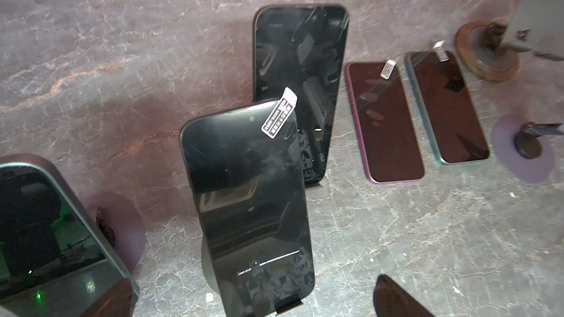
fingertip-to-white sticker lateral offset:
1.7 cm right
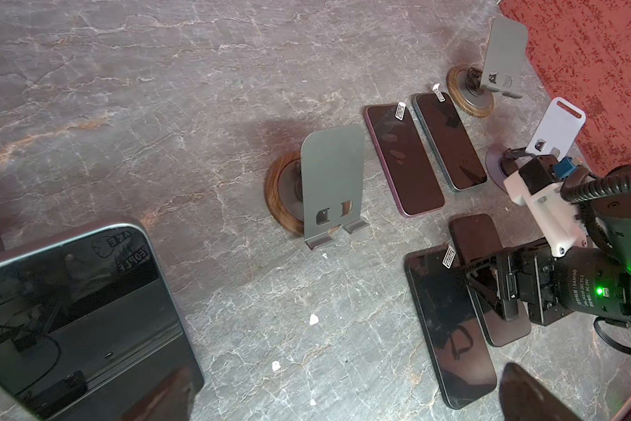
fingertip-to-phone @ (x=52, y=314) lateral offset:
12.5 cm left
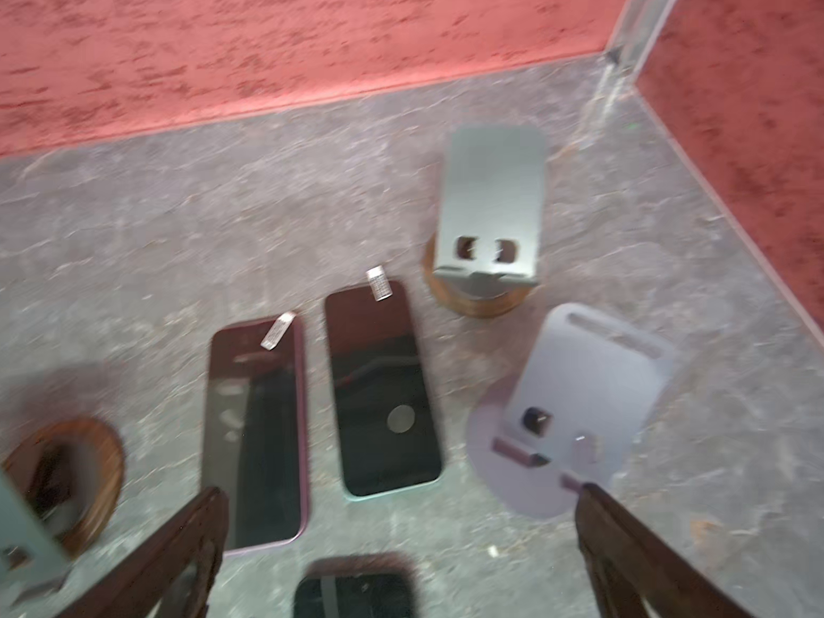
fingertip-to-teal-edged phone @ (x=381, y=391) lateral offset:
0.7 cm left
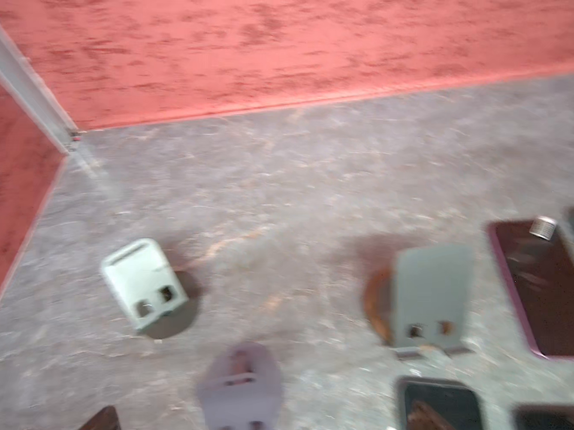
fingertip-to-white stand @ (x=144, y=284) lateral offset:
12.3 cm left
